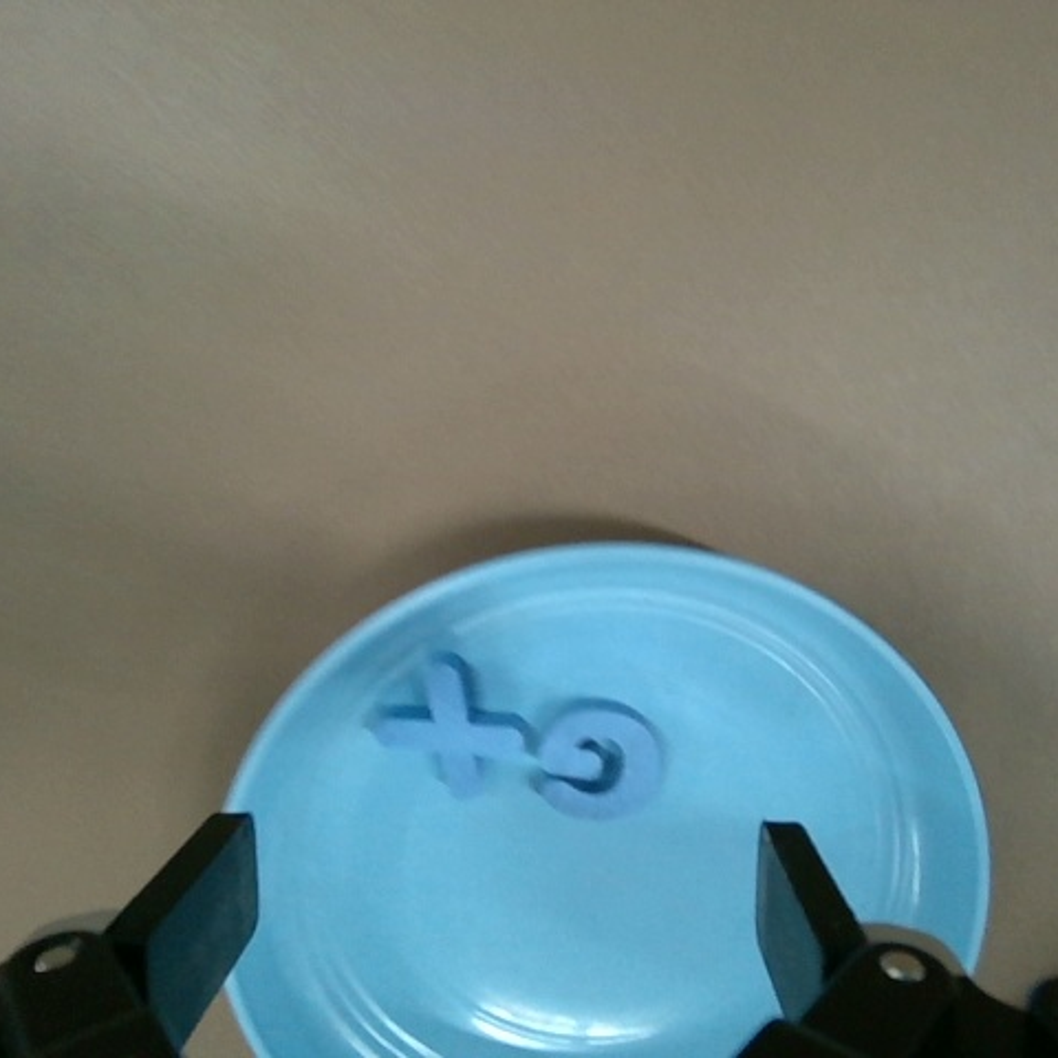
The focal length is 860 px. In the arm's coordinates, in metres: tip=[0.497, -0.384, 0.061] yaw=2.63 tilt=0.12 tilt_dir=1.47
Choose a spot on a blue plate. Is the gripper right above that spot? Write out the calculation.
Blue plate: pixel (479, 915)
Spot straight below the gripper: (511, 738)
Offset right in the picture ≈ -0.010 m
Offset up in the picture ≈ -0.057 m
Picture right, in the arm's axes = (cos(yaw), sin(yaw)) = (cos(2.63), sin(2.63)) = (-0.872, 0.490)
Picture up, in the arm's axes = (-sin(yaw), cos(yaw)) = (-0.490, -0.872)
Move = offset right × picture right + offset up × picture up = -0.010 × (-0.872, 0.490) + (-0.057) × (-0.490, -0.872) = (0.037, 0.045) m
Goal = tip + move = (0.497, -0.384) + (0.037, 0.045) = (0.534, -0.339) m
Length of the move = √(0.037² + 0.045²) = 0.058 m
Lined up (within 0.02 m)? 0.058 ≥ 0.02, so no
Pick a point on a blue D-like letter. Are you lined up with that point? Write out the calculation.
Blue D-like letter: pixel (602, 754)
Spot straight below the gripper: (511, 738)
Offset right in the picture ≈ 0.024 m
Offset up in the picture ≈ -0.006 m
Picture right, in the arm's axes = (cos(yaw), sin(yaw)) = (cos(2.63), sin(2.63)) = (-0.872, 0.490)
Picture up, in the arm's axes = (-sin(yaw), cos(yaw)) = (-0.490, -0.872)
Move = offset right × picture right + offset up × picture up = 0.024 × (-0.872, 0.490) + (-0.006) × (-0.490, -0.872) = (-0.018, 0.017) m
Goal = tip + move = (0.497, -0.384) + (-0.018, 0.017) = (0.479, -0.367) m
Length of the move = √((-0.018)² + 0.017²) = 0.025 m
Lined up (within 0.02 m)? 0.025 ≥ 0.02, so no
